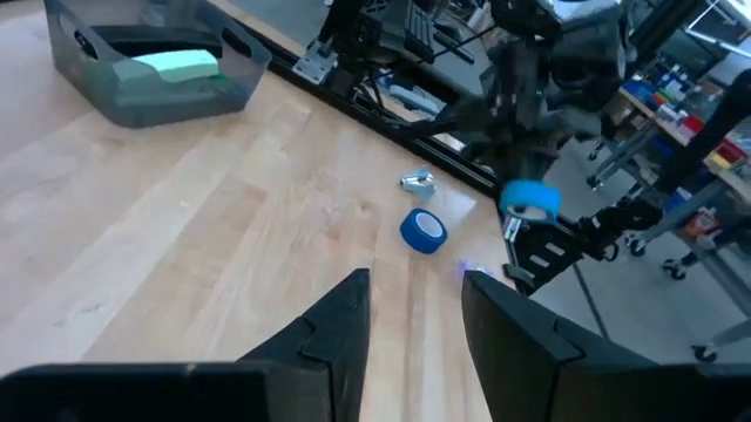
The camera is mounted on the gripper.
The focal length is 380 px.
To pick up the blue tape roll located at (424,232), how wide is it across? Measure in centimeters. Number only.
5.8
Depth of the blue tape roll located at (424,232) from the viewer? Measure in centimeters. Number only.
48.9
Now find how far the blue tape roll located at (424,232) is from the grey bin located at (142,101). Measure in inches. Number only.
13.5
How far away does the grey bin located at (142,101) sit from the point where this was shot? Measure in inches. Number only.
14.6
